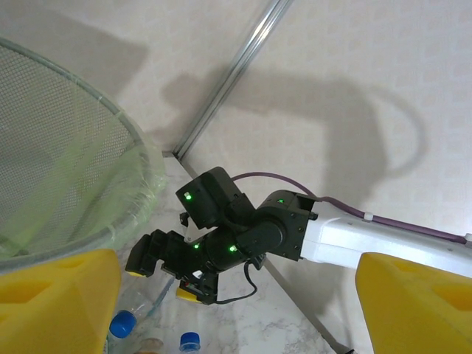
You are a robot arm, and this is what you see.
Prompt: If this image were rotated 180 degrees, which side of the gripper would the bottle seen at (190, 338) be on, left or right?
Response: right

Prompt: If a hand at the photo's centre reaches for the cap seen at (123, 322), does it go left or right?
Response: left

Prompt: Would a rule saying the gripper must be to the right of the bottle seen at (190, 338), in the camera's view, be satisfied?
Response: yes

